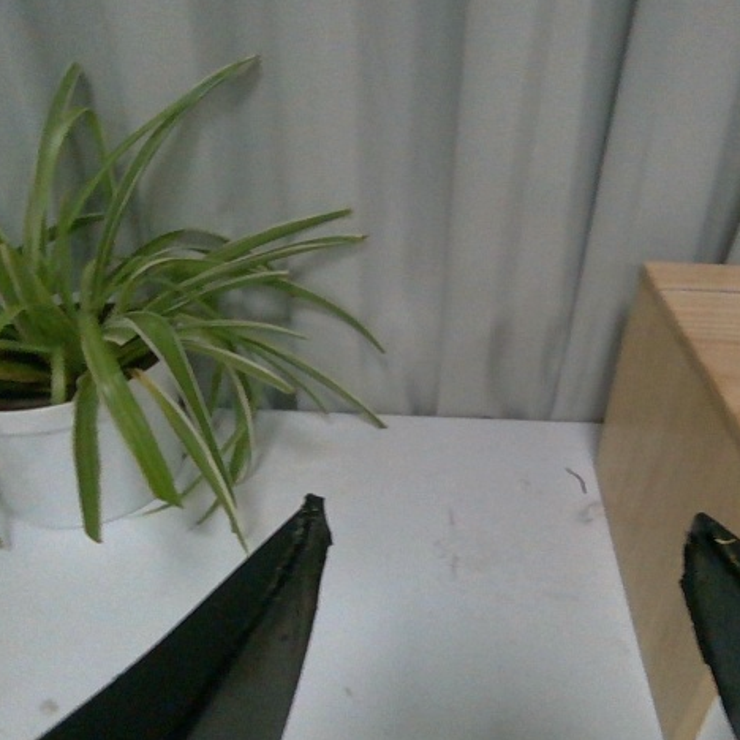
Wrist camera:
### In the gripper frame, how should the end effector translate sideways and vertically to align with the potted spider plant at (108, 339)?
left by 8.9 in, then down by 4.5 in

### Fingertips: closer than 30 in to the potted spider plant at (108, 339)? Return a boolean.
true

